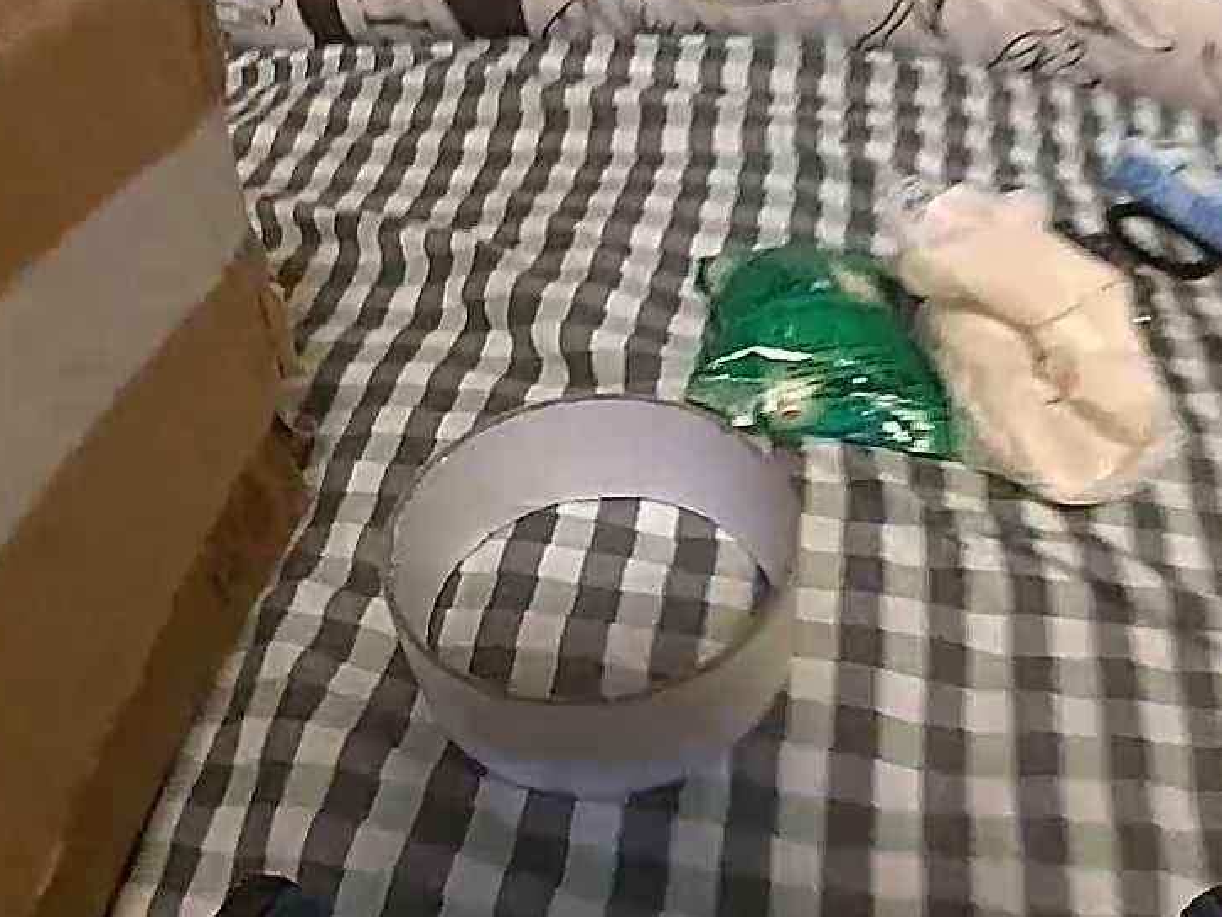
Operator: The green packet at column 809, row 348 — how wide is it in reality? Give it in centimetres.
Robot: 5.5 centimetres
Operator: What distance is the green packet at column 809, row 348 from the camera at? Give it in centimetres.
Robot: It's 24.6 centimetres away.
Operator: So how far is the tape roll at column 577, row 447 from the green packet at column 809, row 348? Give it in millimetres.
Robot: It's about 61 millimetres.
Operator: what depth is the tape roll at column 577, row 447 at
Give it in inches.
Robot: Roughly 9.1 inches from the viewpoint.
